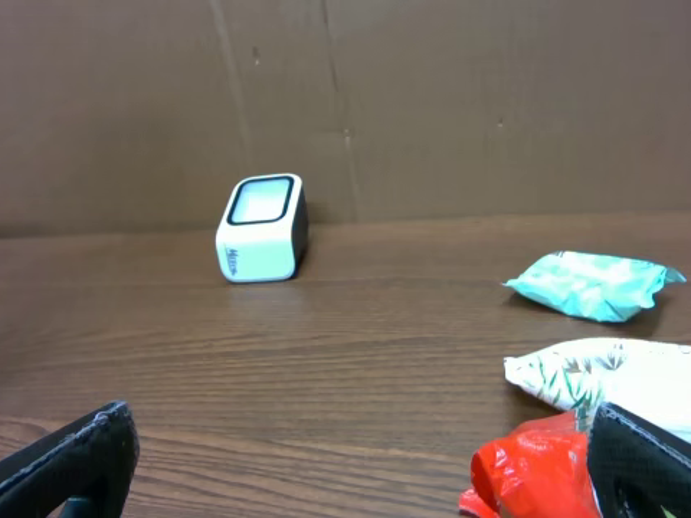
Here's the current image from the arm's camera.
Question: Please report the distance between the lens and the teal packet at pixel (595, 281). Tell me briefly.
Answer: About 0.39 metres.

Question: Which one is closer up, the red pack at pixel (536, 468) or the white pouch at pixel (683, 382)? Tell me briefly.
Answer: Should be the red pack.

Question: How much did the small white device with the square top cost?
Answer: I can't tell its price from the photo.

Question: How far into the scene is the spot at pixel (261, 228), counting from the camera? Answer in a sentence.
Answer: It's about 0.52 metres away.

Question: How far is the spot at pixel (265, 160) to the white pouch at pixel (683, 382)? Answer in a sentence.
Answer: They're about 0.54 metres apart.

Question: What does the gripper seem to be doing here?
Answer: It seems to be getting ready to pick up or sort small items on a wooden table.

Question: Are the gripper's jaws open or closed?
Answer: Wide open

